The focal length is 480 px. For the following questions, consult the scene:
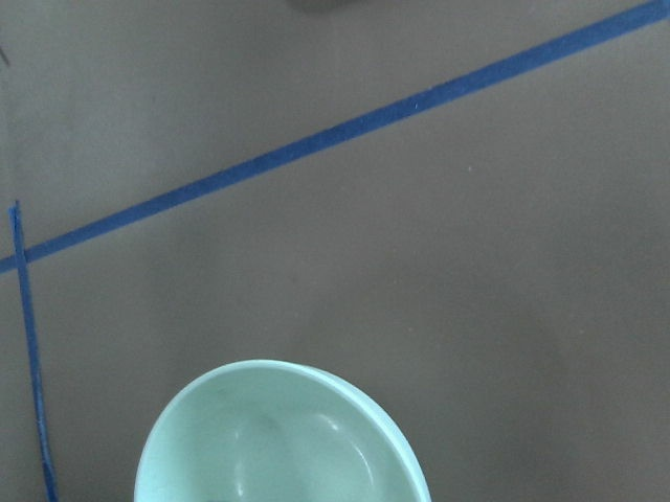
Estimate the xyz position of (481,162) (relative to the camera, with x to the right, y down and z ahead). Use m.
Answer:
(0.068, -0.041, 0.226)

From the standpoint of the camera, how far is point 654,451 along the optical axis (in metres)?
0.194

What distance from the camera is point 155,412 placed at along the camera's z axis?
28.7 cm

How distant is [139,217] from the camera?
30.1cm

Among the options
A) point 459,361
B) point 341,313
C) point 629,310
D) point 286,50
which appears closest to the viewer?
point 629,310

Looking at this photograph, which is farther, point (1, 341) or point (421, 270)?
point (1, 341)

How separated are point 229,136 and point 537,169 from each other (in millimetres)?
167

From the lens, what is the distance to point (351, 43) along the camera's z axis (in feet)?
0.837

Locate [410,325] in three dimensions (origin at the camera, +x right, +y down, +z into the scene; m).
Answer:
(0.036, 0.037, 0.234)

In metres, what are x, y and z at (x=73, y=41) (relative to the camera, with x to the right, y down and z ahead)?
(-0.181, -0.144, 0.333)

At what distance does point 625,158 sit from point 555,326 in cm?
7.7

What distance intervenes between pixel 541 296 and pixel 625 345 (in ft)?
0.123

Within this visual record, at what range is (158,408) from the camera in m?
0.286

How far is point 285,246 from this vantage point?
0.262 metres

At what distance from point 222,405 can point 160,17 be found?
0.241m

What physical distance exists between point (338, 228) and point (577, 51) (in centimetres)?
13.6

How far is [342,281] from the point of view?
24.8cm

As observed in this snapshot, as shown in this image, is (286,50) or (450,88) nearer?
(450,88)

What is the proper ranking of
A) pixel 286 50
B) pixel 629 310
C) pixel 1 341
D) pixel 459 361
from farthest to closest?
pixel 1 341
pixel 286 50
pixel 459 361
pixel 629 310

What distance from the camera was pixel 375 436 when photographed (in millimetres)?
217

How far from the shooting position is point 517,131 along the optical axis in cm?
22.1

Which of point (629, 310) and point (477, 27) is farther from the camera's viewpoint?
point (477, 27)

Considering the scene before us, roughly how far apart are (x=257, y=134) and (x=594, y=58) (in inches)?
6.71
